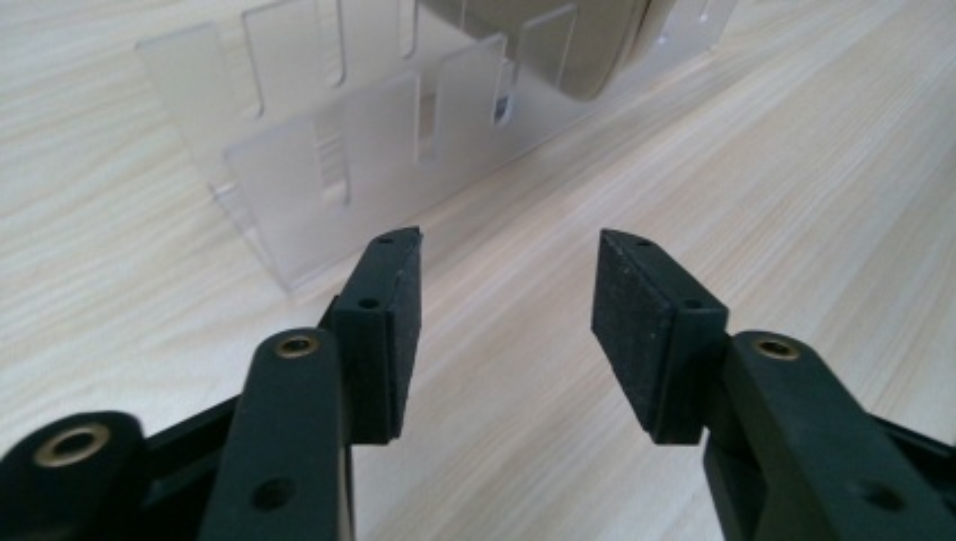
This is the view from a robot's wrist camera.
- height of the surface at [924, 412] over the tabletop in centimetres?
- 0.0 cm
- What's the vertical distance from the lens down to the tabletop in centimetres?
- 16.1 cm
